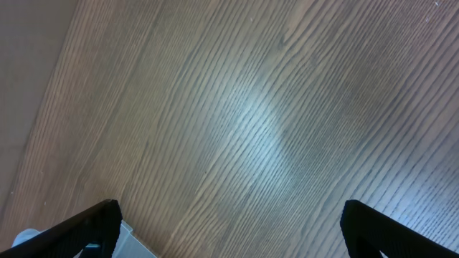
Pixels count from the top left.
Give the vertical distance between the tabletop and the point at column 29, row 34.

4.9 centimetres.

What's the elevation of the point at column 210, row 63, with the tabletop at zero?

0.0 centimetres.

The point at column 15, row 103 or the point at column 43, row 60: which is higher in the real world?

The point at column 15, row 103.

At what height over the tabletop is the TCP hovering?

25.4 centimetres.

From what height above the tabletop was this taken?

34.3 centimetres.

